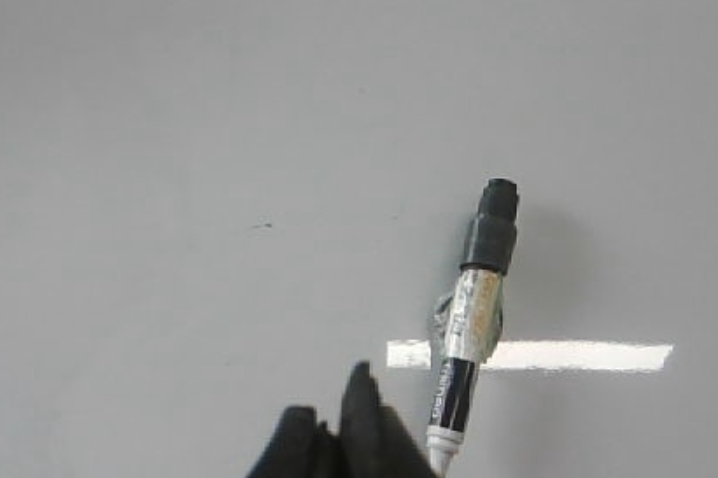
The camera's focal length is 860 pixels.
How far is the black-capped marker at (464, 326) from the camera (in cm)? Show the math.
True size: about 2.8 cm
Opposite edges: (435, 322), (501, 332)
Size in pixels = sqrt((501 - 435)^2 + (332 - 322)^2) = 67 px
Distance from the camera = focal length * true size / size in pixels = 860 * 2.8 / 67 = 35.9 cm
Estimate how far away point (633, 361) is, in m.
0.370
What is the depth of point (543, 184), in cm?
38.4
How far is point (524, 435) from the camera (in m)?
0.363
